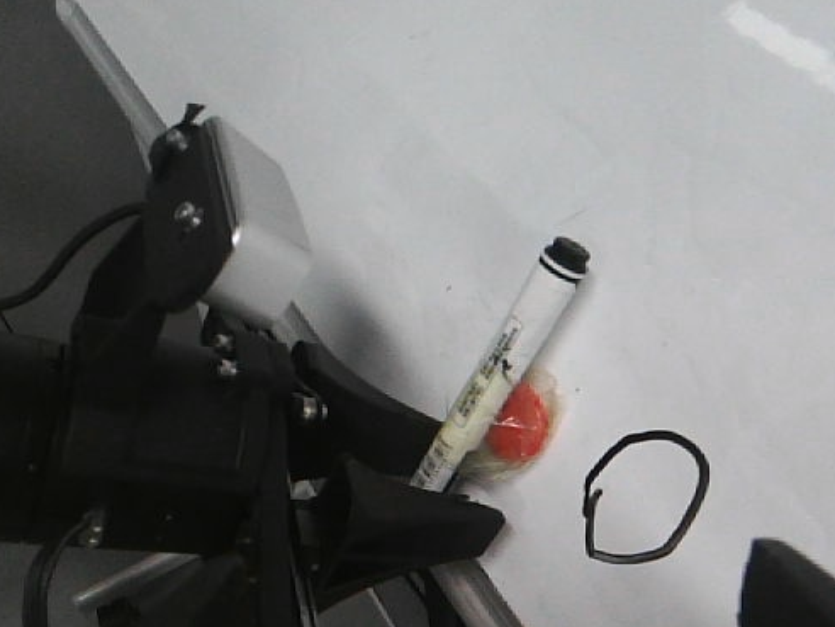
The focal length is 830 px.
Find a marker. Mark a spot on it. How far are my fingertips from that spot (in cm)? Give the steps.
Where the fingertips would meet: at (505, 609), depth: about 11.7 cm
Marker: at (549, 291), depth: about 26.0 cm
Ahead = object depth - fingertip depth = 26.0 - 11.7 = 14.3 cm
Right of the fingertips: about 1.4 cm
Down from the fingertips: about -6.1 cm
Straight-line distance = sqrt(ahead^2 + right^2 + down^2) = sqrt(14.3^2 + 1.4^2 + (-6.1)^2) = 15.6 cm
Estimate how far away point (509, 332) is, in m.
0.27
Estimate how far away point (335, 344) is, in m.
0.37
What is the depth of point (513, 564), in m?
0.30
